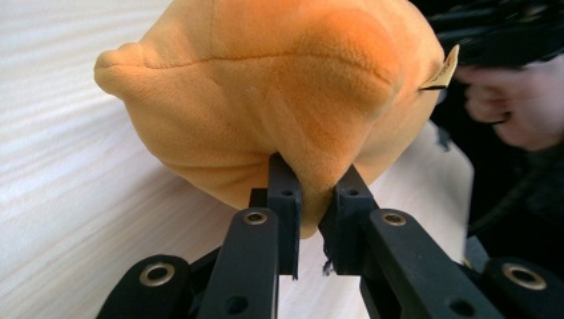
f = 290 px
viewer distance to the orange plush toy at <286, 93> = 8.4 centimeters
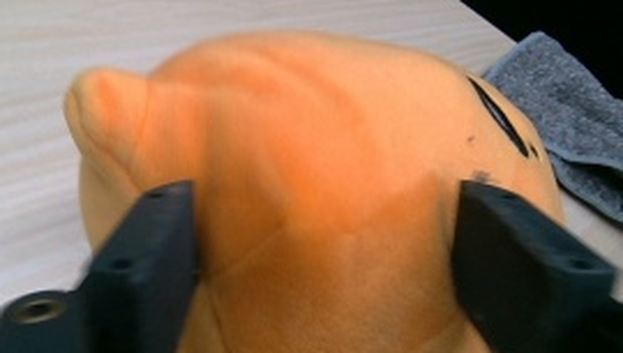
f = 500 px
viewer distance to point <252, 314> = 9.3 centimeters
